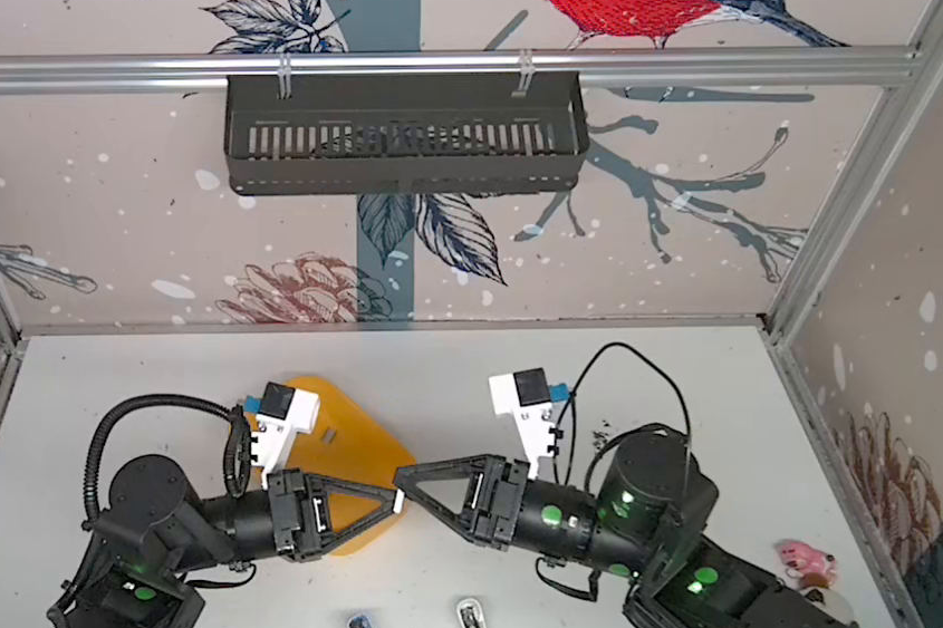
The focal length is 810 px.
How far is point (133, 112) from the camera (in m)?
1.015
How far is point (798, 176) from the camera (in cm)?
107.5
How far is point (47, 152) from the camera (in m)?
1.056
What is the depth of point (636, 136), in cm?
104.0
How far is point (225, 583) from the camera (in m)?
0.665
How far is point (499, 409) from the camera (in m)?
0.657
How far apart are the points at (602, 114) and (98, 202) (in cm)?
67.1
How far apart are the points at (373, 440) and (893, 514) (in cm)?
65.8
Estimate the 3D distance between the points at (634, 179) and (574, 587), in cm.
67.4
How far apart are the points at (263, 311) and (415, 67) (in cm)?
44.5
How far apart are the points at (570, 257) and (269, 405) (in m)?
0.679
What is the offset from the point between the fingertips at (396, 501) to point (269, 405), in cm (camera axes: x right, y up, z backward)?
-10.6, 7.9, -1.2
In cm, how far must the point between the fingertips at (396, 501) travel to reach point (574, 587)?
15.4
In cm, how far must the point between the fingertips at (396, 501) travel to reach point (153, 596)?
20.7
